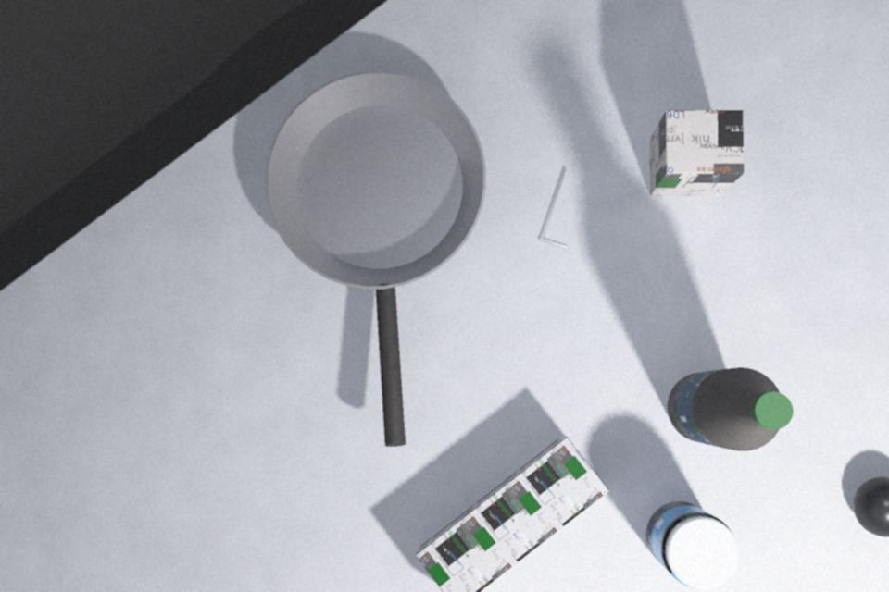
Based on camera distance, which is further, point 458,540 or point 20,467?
point 20,467

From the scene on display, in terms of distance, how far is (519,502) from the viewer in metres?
1.071

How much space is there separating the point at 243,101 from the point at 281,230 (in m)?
0.318

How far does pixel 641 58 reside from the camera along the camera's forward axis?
3.869 ft

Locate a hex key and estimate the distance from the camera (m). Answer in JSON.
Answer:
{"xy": [550, 213], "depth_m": 1.165}

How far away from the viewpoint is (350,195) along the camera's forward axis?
117.8 centimetres

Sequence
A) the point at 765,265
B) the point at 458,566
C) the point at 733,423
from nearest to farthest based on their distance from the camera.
the point at 733,423
the point at 458,566
the point at 765,265

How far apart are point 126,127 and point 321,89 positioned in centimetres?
24.9

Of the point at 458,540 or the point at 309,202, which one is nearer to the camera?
the point at 458,540

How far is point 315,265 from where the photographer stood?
1.137 meters

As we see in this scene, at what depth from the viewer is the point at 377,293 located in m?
1.128

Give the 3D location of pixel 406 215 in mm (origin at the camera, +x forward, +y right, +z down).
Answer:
(1172, -42, -89)

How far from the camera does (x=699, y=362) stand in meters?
1.144

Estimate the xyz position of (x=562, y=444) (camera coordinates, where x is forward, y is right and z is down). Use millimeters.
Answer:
(1074, 120, 151)

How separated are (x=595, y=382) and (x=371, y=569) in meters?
0.316

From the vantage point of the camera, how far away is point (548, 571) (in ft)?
3.710

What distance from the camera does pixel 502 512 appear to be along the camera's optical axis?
3.514 feet

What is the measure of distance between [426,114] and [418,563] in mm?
494

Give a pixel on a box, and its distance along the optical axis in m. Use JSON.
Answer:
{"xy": [512, 519], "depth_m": 1.070}
